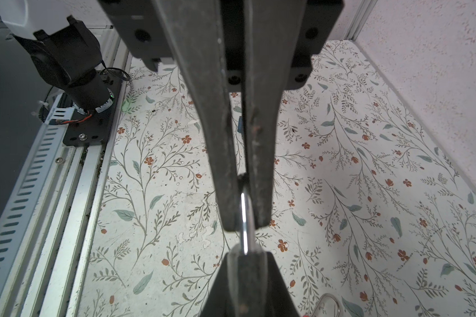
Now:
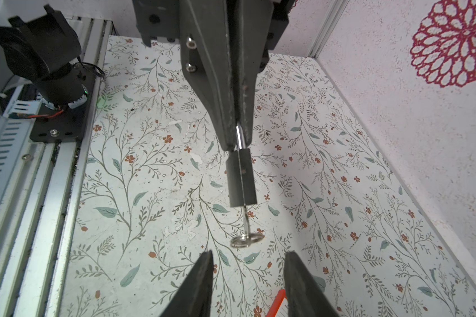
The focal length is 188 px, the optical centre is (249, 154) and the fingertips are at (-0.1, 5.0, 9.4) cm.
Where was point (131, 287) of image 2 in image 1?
[143, 295]
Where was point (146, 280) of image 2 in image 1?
[158, 289]
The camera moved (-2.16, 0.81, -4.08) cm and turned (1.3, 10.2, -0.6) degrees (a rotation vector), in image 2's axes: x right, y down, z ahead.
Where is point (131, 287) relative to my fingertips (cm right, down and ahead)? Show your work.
Same point in image 1: (143, 295)
Lens distortion: small
Without the rotation = (143, 295) rotated by (-1.3, -10.2, 0.6) degrees = (89, 320)
Parallax in x = 89 − 131 = -42 px
Pixels from centre = 89 − 249 = -160 px
Depth = (focal length × move right − pixels from centre × move ahead) / parallax = (188 × (-2.16) − (-160) × (-4.08)) / (-42) = (-406.08 − 652.8) / (-42) = -1058.88 / (-42) = 25.2 cm
Right of the camera ≈ -15.9 cm
Down from the camera ≈ 16.7 cm
From the fingertips = (right, down, depth) − fingertips = (-15.9, 16.7, 25.2) − (-0.1, 5.0, 9.4) = (-15.8, 11.7, 15.8) cm
Between the fingers? no
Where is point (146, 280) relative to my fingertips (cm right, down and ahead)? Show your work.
Same point in image 1: (158, 289)
Lens distortion: small
Without the rotation = (158, 289) rotated by (-1.3, -10.2, 0.6) degrees = (108, 310)
Parallax in x = 108 − 146 = -38 px
Pixels from centre = 108 − 249 = -141 px
Depth = (focal length × move right − pixels from centre × move ahead) / parallax = (188 × (-2.16) − (-141) × (-4.08)) / (-38) = (-406.08 − 575.28) / (-38) = -981.36 / (-38) = 25.8 cm
Right of the camera ≈ -14.3 cm
Down from the camera ≈ 16.2 cm
From the fingertips = (right, down, depth) − fingertips = (-14.3, 16.2, 25.8) − (-0.1, 5.0, 9.4) = (-14.2, 11.2, 16.4) cm
Between the fingers? no
